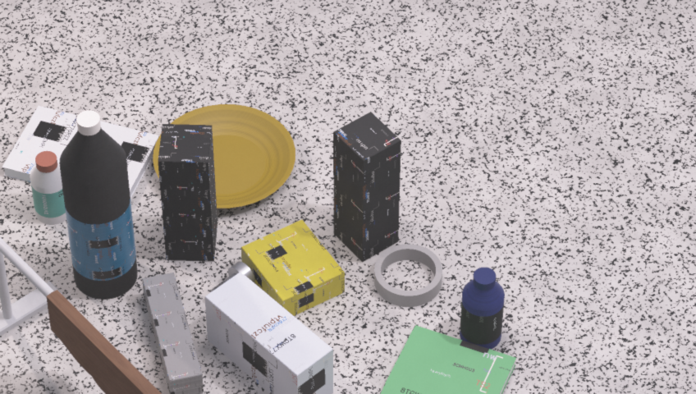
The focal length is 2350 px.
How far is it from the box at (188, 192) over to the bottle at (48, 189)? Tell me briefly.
Estimated: 22 centimetres.
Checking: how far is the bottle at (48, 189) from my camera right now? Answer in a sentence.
The depth is 326 centimetres.
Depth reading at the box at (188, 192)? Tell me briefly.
Estimated at 317 centimetres.
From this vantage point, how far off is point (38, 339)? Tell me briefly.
318 centimetres or so.
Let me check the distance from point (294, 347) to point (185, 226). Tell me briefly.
Roughly 27 centimetres.
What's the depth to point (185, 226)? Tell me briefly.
Roughly 322 centimetres from the viewpoint.
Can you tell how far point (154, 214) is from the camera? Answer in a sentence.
It's roughly 333 centimetres from the lens.
